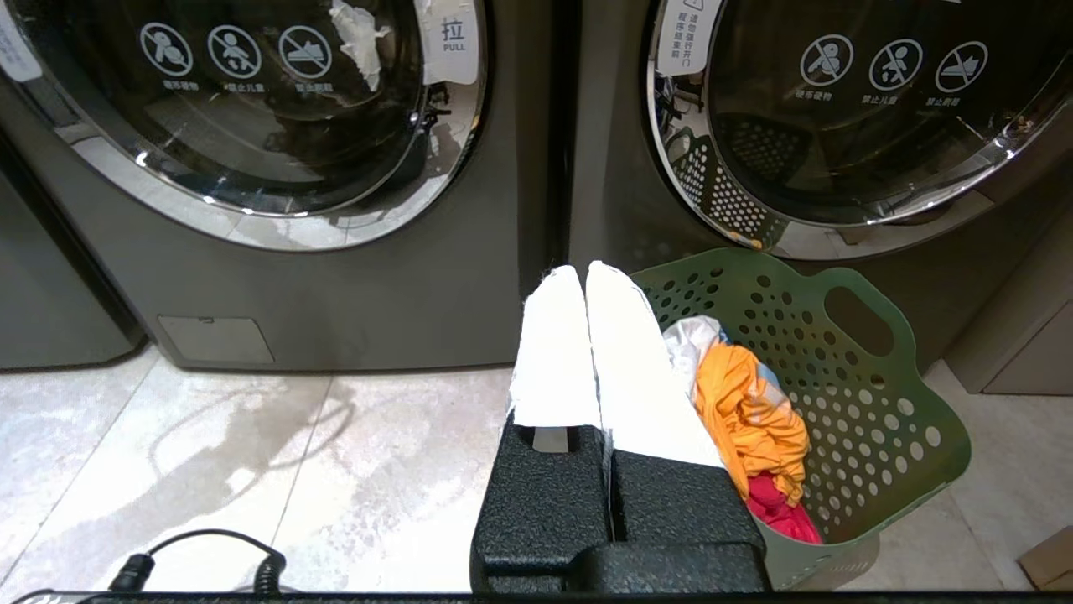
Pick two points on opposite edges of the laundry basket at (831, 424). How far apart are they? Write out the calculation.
Real size ≈ 37.4 cm
Endpoints: (752, 251), (879, 530)
Apparent size = sqrt((879 - 752)^2 + (530 - 251)^2) = 307 px
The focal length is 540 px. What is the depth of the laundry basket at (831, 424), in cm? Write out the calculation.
Distance from the camera = focal length * real size / apparent size = 540 * 37.4 / 307 = 65.8 cm
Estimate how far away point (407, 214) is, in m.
0.711
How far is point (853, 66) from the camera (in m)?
0.580
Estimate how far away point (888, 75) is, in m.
0.585
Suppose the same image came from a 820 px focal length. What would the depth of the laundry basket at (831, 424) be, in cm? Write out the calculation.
Distance from the camera = focal length * real size / apparent size = 820 * 37.4 / 307 = 99.9 cm
